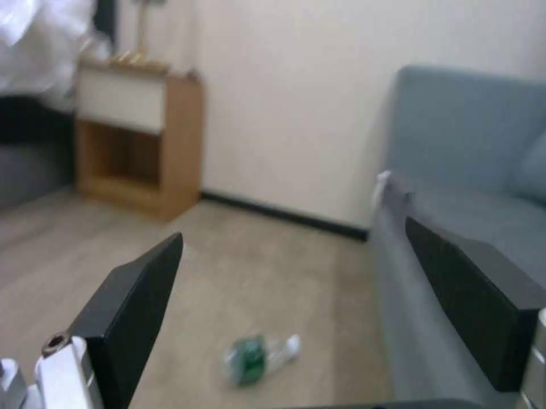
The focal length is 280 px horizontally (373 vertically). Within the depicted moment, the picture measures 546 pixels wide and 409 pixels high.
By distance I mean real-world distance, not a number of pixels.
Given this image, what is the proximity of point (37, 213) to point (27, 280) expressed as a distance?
39.9 centimetres

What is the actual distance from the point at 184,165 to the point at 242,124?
0.984ft

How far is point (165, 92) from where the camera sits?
1.007m

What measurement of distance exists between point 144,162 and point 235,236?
628 mm

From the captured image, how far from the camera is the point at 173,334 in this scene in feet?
2.097

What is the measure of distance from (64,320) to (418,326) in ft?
2.359

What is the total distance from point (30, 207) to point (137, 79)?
551 millimetres

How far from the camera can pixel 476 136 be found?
0.947 meters

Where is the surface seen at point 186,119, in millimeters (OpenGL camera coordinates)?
(-362, 259, -1175)

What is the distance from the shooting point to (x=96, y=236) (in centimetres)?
94.9

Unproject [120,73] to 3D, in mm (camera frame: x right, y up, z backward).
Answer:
(-561, 353, -1021)

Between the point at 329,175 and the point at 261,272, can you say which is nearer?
the point at 261,272

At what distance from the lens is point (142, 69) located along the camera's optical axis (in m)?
1.001

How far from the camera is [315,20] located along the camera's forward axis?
1.166 meters

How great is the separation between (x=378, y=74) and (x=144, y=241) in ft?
3.384

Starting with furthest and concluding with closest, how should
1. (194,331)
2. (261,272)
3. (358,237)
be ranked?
(358,237) > (261,272) > (194,331)

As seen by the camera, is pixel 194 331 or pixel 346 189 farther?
pixel 346 189

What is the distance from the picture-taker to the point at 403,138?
101.8 centimetres

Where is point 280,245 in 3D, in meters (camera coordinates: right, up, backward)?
(0.030, -0.131, -1.126)

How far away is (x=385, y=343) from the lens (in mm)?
629

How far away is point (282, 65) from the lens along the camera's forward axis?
1227 millimetres

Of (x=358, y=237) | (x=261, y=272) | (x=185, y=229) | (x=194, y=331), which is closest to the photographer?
(x=194, y=331)

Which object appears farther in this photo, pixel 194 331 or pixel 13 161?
pixel 13 161
